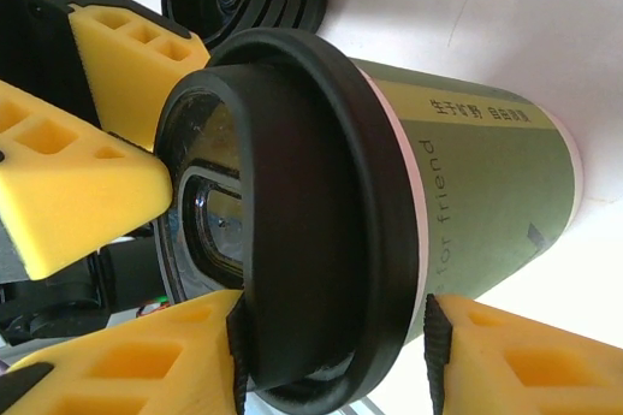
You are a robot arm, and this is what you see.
In the wrist view, the vertical jog that puts the tool tip in line with the coffee at (482, 181) is 1.7 cm up.
The side of the gripper that the coffee at (482, 181) is on is the right.
Along the tool axis, the coffee at (482, 181) sits beyond the tool tip by 2.3 cm.
